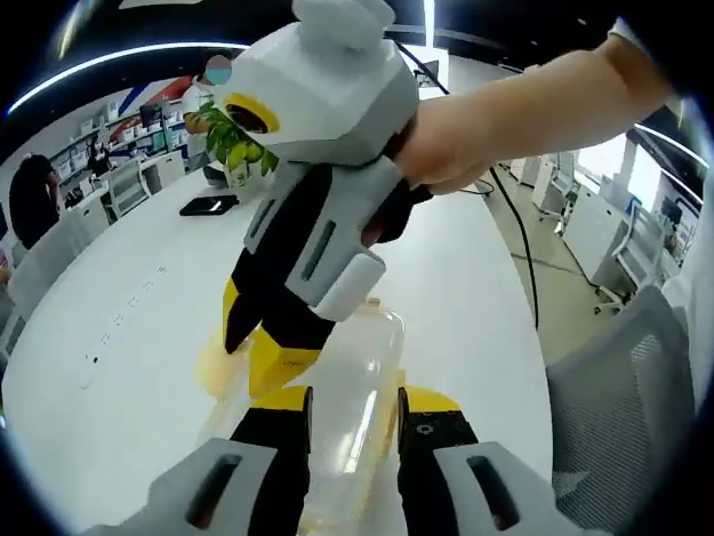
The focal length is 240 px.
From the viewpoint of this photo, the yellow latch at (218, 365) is 13.9cm away.
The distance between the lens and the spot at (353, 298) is 9.9cm.
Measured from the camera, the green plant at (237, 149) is 42.5cm away.
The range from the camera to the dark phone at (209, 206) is 50.2cm.
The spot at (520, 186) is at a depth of 364.4cm.
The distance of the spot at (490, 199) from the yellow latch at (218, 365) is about 353.9cm.
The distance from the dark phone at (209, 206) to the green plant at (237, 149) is 16.6cm.
